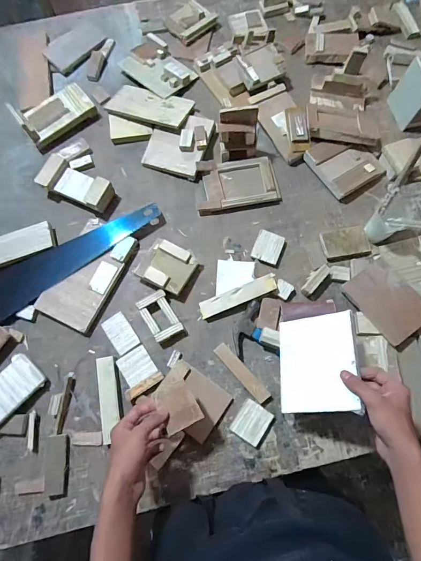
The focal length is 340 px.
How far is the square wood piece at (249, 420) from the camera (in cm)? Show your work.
Edge pixels: (262, 407), (241, 439)
Real size ≈ 7.1 cm
Size in pixels = sqrt((262 - 241)^2 + (439 - 407)^2) = 38 px
Distance from the camera = focal length * real size / size in pixels = 340 * 7.1 / 38 = 63.5 cm
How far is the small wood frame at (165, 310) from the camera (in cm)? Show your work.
Edge pixels: (147, 296), (171, 338)
Real size ≈ 9.6 cm
Size in pixels = sqrt((171 - 147)^2 + (338 - 296)^2) = 48 px
Distance from the camera = focal length * real size / size in pixels = 340 * 9.6 / 48 = 68.0 cm
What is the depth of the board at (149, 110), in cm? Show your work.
Edge pixels: (111, 98), (188, 117)
Real size ≈ 18.6 cm
Size in pixels = sqrt((188 - 111)^2 + (117 - 98)^2) = 79 px
Distance from the camera = focal length * real size / size in pixels = 340 * 18.6 / 79 = 80.1 cm
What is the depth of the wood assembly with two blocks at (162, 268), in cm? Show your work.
Edge pixels: (143, 255), (188, 281)
Real size ≈ 10.8 cm
Size in pixels = sqrt((188 - 143)^2 + (281 - 255)^2) = 52 px
Distance from the camera = focal length * real size / size in pixels = 340 * 10.8 / 52 = 70.6 cm
